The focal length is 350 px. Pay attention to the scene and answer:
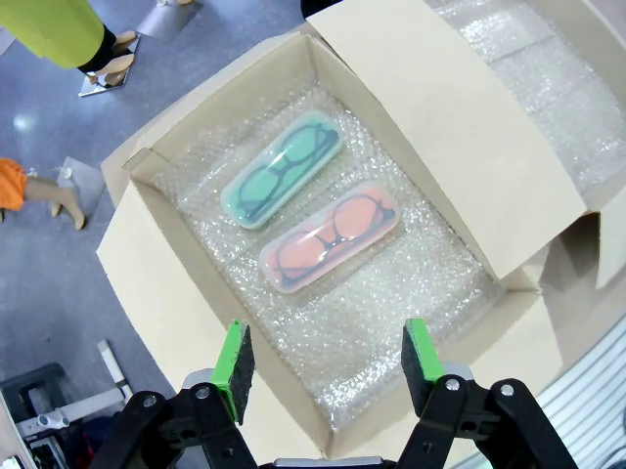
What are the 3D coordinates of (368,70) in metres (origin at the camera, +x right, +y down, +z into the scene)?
(0.064, -0.194, 0.372)

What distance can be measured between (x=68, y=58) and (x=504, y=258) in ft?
5.883

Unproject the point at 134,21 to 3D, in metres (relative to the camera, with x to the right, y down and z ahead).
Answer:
(-1.056, -1.292, 1.628)

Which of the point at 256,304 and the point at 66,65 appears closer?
the point at 256,304

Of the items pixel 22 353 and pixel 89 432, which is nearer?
pixel 89 432

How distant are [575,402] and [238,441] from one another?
48.9 cm

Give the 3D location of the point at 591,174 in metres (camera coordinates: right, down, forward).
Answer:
(0.366, -0.086, 0.357)

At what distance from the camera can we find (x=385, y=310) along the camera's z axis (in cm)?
39.5

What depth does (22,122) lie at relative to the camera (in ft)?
5.553

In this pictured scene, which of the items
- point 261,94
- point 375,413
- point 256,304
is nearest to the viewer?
point 375,413

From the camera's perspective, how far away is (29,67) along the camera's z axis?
177.7 centimetres

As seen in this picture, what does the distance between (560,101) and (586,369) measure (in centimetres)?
37.1

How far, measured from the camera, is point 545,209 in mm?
301

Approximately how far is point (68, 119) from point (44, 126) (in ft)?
0.808

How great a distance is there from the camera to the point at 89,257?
1486 millimetres

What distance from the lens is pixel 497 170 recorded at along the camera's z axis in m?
0.322

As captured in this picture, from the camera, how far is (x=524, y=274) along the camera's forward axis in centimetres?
37.1

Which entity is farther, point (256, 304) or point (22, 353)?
point (22, 353)

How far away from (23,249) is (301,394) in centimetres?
205.5

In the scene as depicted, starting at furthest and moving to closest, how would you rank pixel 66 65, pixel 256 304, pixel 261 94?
pixel 66 65, pixel 261 94, pixel 256 304

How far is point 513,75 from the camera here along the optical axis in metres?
0.394

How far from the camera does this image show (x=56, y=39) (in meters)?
1.047

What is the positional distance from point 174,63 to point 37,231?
1200 millimetres
